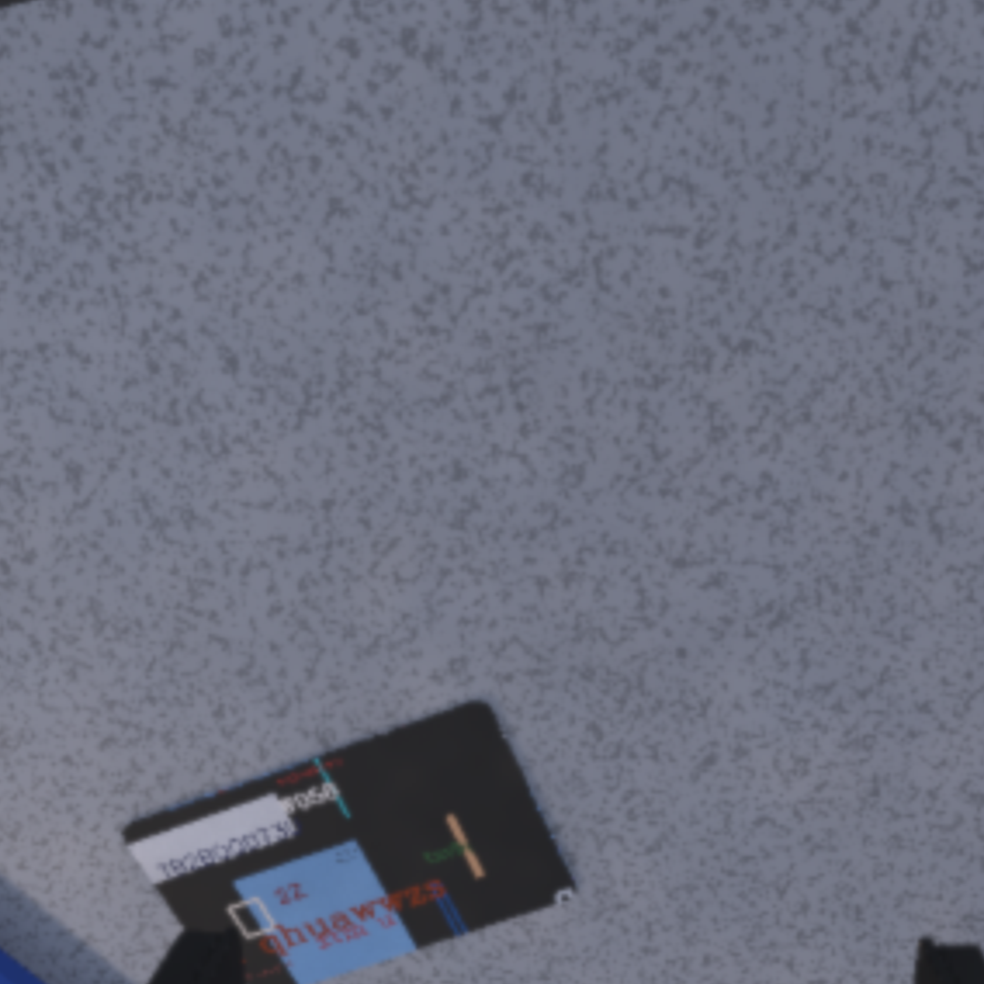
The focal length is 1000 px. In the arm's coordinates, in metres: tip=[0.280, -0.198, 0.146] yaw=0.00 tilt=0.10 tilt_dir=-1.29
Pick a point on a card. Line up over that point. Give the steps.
Card: pixel (358, 850)
Spot straight below the gripper: (572, 725)
Offset right in the image: about -0.046 m
Offset up in the image: about -0.031 m
Image right, in the arm's axes = (cos(yaw), sin(yaw)) = (cos(0.00), sin(0.00)) = (1.000, 0.000)
Image up, in the arm's axes = (-sin(yaw), cos(yaw)) = (0.000, 1.000)
Move = offset right * image right + offset up * image up = -0.046 * (1.000, 0.000) + (-0.031) * (0.000, 1.000) = (-0.046, -0.031) m
Goal = tip + move = (0.280, -0.198) + (-0.046, -0.031) = (0.234, -0.229) m
Length of the move = sqrt((-0.046)^2 + (-0.031)^2) = 0.055 m
Lined up before moving (within 0.02 m)? 0.055 >= 0.02, so no
